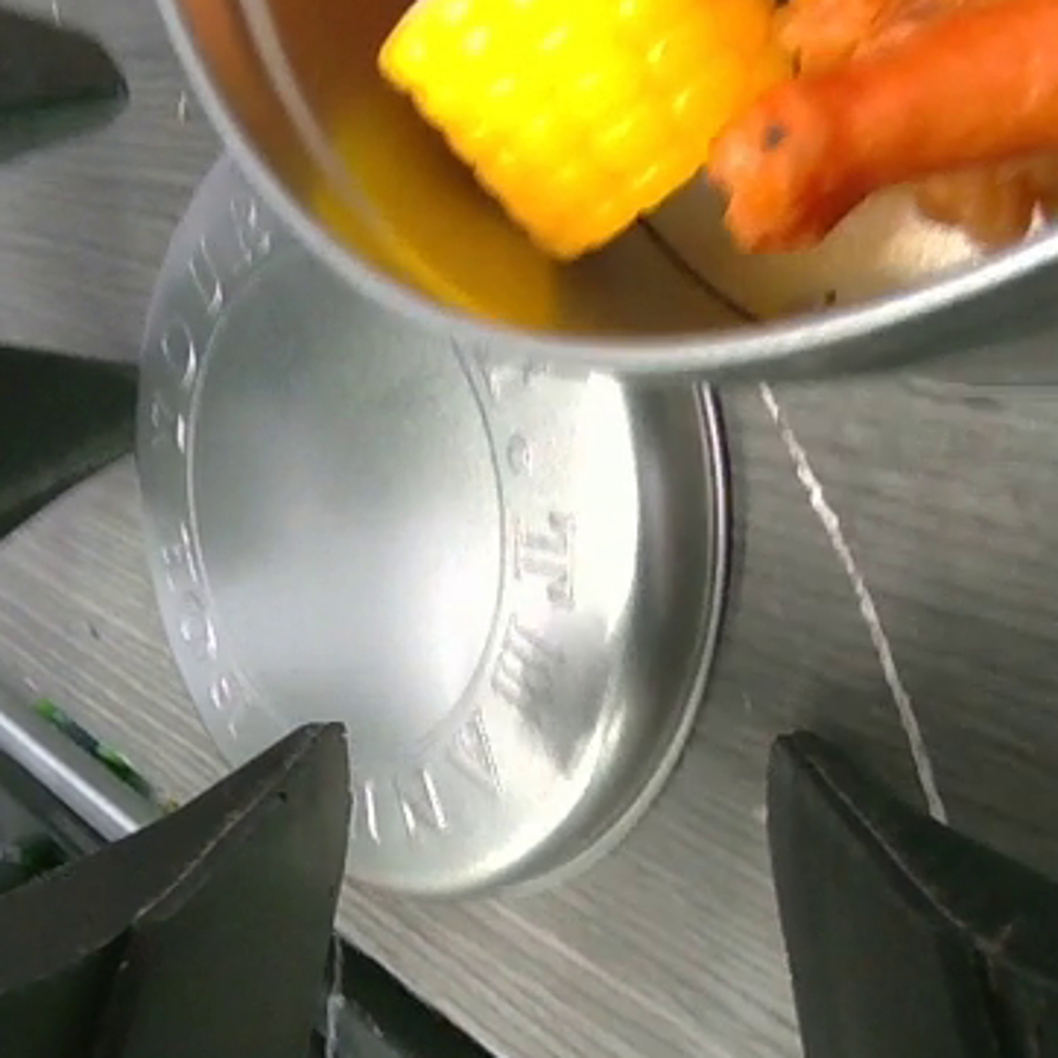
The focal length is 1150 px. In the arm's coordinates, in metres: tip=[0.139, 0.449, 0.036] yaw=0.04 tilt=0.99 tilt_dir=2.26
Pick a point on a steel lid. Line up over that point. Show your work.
Steel lid: pixel (425, 545)
Spot straight below the gripper: (620, 737)
Offset right in the picture ≈ -0.035 m
Offset up in the picture ≈ 0.024 m
Picture right, in the arm's axes = (cos(yaw), sin(yaw)) = (cos(0.04), sin(0.04)) = (0.999, 0.040)
Picture up, in the arm's axes = (-sin(yaw), cos(yaw)) = (-0.040, 0.999)
Move = offset right × picture right + offset up × picture up = -0.035 × (0.999, 0.040) + 0.024 × (-0.040, 0.999) = (-0.036, 0.023) m
Goal = tip + move = (0.139, 0.449) + (-0.036, 0.023) = (0.103, 0.472) m
Length of the move = √((-0.036)² + 0.023²) = 0.043 m
Already lined up (within 0.02 m)? 0.043 ≥ 0.02, so no
